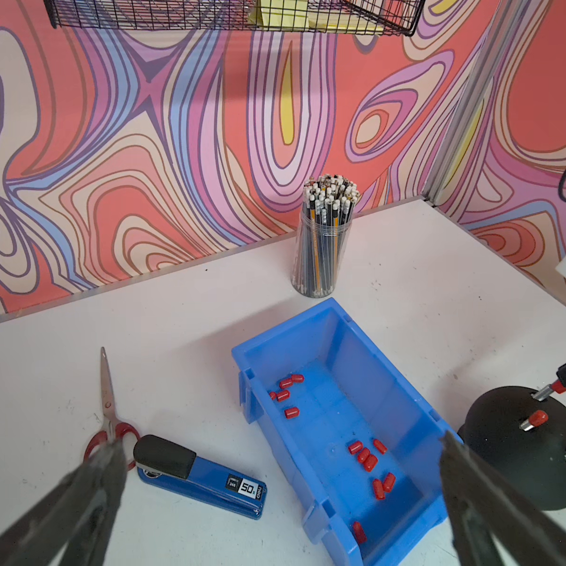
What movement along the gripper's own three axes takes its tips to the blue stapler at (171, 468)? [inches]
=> 4.4 inches left, then 8.8 inches down, then 5.7 inches forward
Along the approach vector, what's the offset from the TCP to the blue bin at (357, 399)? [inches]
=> 10.1 inches
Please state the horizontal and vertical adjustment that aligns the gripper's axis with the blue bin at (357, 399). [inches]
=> 4.3 inches right, then 9.8 inches down
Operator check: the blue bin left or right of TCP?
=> right
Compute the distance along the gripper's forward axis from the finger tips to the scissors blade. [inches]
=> 9.4 inches
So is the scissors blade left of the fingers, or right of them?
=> left
